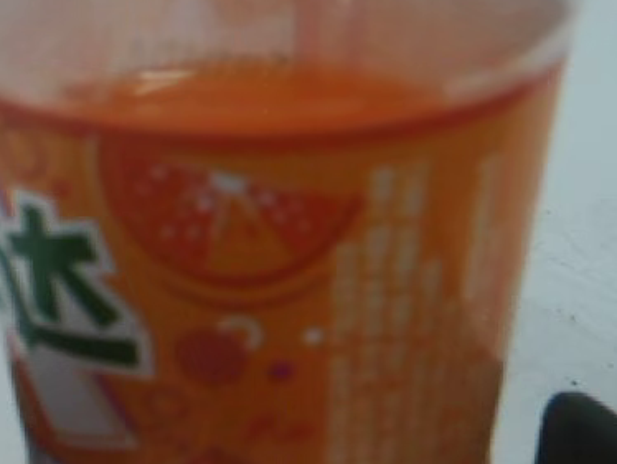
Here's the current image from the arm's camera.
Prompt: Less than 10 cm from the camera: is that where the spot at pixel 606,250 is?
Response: no

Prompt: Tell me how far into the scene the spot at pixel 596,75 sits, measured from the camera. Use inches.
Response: The depth is 16.9 in.

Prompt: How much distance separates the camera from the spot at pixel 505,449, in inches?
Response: 8.8 in, roughly.

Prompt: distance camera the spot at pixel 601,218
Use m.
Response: It's about 0.317 m away.

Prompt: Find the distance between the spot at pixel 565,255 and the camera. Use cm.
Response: About 29.6 cm from the camera.

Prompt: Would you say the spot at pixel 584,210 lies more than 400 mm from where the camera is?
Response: no

